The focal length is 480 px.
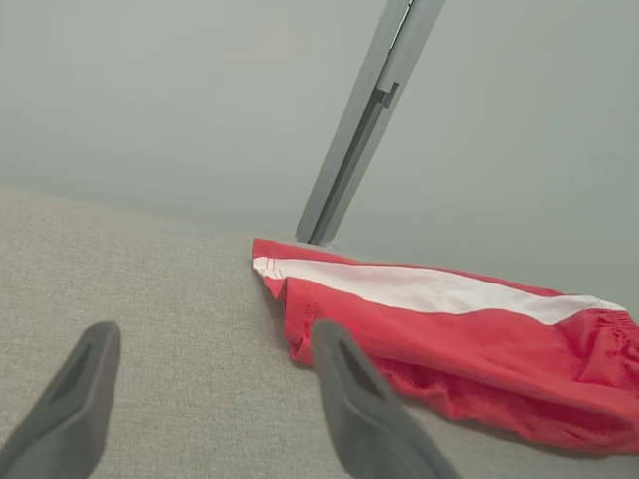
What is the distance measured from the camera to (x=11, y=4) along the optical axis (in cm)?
49.9

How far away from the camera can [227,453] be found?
0.218 meters

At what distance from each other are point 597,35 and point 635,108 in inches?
5.66

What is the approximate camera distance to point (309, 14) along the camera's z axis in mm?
608

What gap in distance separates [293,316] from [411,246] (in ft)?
1.888

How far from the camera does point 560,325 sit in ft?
1.399

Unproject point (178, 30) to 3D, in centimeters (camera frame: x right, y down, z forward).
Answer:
(-16.8, -25.1, 57.0)

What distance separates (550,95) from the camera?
30.08 inches

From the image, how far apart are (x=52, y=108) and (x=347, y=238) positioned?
47.6 cm

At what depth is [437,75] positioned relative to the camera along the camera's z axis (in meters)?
0.709

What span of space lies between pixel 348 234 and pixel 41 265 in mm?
562

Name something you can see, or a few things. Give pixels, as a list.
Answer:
- garment [479, 356]

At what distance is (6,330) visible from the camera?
9.02 inches

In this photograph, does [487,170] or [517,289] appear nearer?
[517,289]

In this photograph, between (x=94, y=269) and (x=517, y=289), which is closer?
(x=94, y=269)

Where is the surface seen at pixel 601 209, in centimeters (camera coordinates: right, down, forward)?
(45.5, -4.7, 89.4)

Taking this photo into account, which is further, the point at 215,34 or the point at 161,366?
the point at 215,34

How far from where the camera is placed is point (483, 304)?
41.5cm
